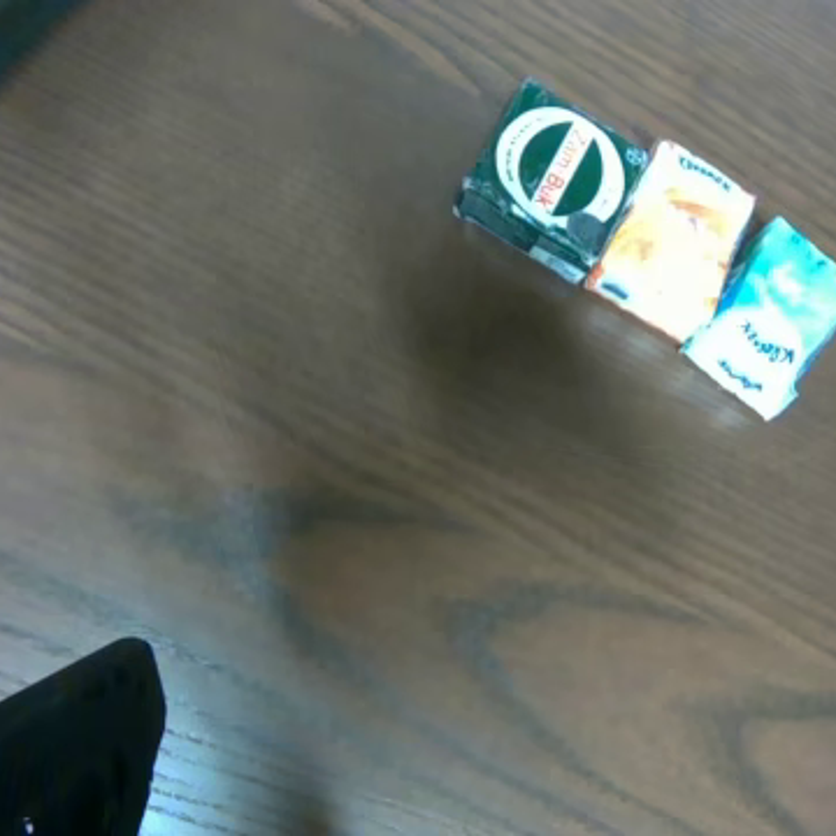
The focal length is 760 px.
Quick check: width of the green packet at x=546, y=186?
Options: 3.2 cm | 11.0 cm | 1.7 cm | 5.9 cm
5.9 cm
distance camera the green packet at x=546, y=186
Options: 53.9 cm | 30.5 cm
30.5 cm
